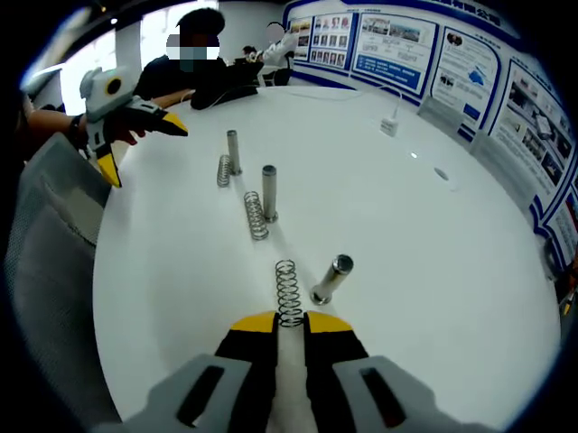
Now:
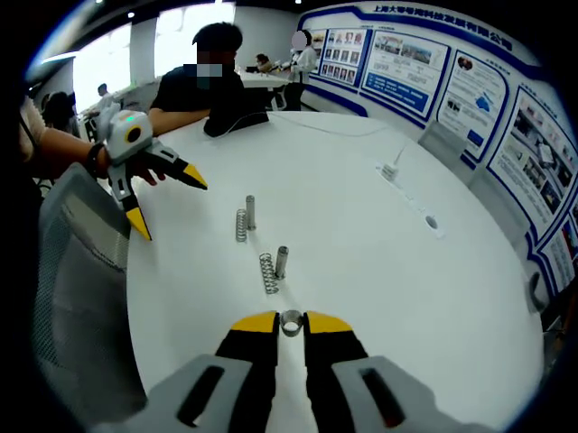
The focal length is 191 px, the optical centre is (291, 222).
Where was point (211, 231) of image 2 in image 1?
[191, 182]
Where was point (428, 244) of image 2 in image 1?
[442, 194]
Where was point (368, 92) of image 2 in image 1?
[359, 74]
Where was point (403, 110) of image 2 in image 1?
[396, 89]
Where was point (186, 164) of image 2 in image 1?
[166, 113]
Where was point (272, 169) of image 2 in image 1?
[261, 126]
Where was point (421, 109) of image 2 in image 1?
[414, 86]
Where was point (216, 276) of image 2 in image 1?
[190, 226]
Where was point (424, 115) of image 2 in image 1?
[417, 92]
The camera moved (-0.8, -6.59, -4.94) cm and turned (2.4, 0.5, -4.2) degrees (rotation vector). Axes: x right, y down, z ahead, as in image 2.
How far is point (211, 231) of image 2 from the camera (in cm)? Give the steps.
In image 1: (191, 182)
Lens distortion: too large to triangulate
Depth: about 26.9 cm
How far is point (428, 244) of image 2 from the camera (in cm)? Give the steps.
In image 1: (442, 194)
Lens distortion: too large to triangulate
Depth: about 31.4 cm
